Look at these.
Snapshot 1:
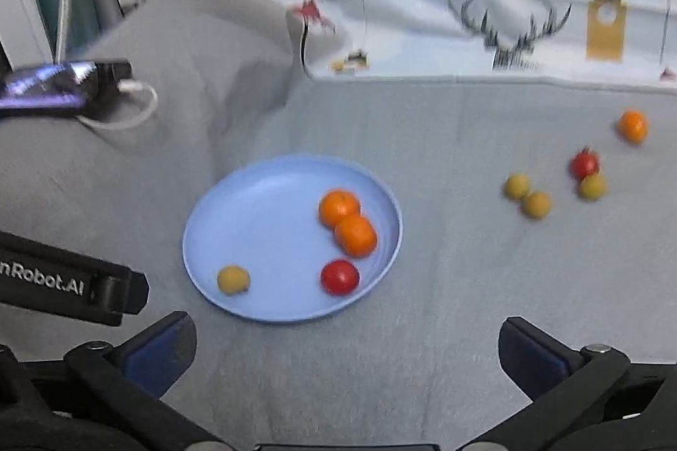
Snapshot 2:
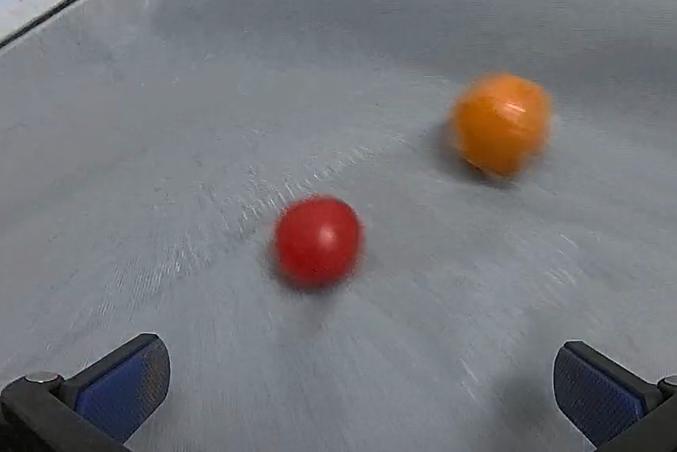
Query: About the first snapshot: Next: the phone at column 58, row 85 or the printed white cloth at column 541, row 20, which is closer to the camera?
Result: phone
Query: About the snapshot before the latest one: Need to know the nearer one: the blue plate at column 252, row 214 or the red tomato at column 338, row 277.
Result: red tomato
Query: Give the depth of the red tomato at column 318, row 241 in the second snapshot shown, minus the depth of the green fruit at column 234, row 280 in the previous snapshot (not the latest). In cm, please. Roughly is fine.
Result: -21
